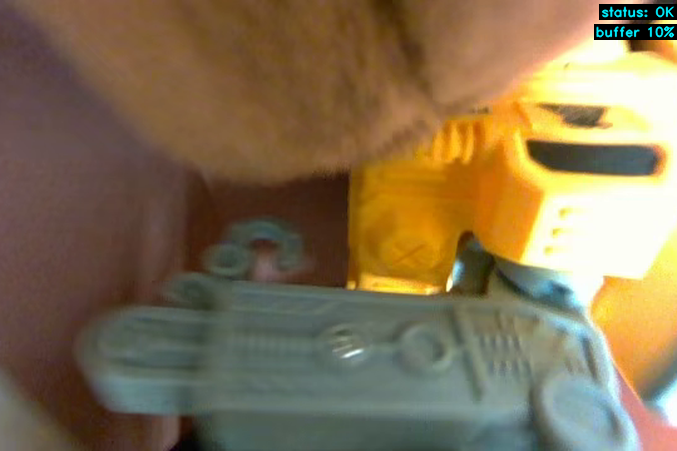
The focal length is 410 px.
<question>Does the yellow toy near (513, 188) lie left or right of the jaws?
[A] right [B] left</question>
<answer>[A]</answer>
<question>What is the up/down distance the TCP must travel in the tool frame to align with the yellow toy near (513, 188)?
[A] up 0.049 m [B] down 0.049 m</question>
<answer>[A]</answer>
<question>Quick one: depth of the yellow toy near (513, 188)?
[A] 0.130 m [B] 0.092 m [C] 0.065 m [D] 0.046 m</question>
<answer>[C]</answer>
